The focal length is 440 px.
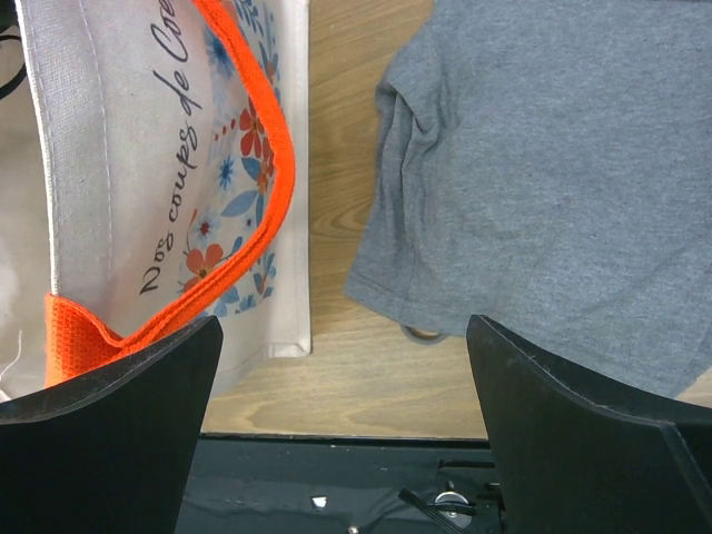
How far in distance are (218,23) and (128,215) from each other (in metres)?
0.12

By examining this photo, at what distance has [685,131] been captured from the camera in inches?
9.75

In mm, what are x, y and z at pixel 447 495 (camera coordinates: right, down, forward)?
(71, 182, 348)

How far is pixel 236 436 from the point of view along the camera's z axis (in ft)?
1.44

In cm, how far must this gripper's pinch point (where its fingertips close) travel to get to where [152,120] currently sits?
12.6

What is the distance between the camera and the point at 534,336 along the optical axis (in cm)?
24.7

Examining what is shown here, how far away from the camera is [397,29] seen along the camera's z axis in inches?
13.60

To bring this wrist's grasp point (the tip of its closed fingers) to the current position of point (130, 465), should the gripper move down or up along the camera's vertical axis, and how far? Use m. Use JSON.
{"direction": "down", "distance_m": 0.022}

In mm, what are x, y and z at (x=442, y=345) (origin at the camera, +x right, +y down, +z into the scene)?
(67, 61, 350)

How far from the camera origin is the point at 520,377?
0.10m

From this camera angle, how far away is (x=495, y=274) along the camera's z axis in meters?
0.28

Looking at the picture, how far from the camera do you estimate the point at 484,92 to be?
0.960ft

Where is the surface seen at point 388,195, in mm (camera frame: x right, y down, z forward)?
(22, -55, 325)

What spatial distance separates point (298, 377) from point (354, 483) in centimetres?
10.6

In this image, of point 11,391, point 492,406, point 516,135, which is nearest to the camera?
point 492,406

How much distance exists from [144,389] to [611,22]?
0.32 meters

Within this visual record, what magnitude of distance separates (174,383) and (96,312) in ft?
0.26

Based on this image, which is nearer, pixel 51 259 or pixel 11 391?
pixel 51 259

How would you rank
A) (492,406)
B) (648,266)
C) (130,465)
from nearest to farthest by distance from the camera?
(130,465)
(492,406)
(648,266)

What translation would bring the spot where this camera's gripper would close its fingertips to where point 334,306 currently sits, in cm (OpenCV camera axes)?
(-1.6, 1.3, 23.5)

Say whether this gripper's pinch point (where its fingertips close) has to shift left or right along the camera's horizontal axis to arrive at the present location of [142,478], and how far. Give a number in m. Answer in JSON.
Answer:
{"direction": "left", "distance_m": 0.042}

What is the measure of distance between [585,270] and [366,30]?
0.844 ft

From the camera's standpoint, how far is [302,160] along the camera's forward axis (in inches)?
14.70

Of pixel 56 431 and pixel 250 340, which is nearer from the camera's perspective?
pixel 56 431

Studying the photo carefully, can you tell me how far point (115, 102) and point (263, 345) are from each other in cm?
23.6

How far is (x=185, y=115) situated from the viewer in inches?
8.15

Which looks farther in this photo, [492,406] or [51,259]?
[51,259]
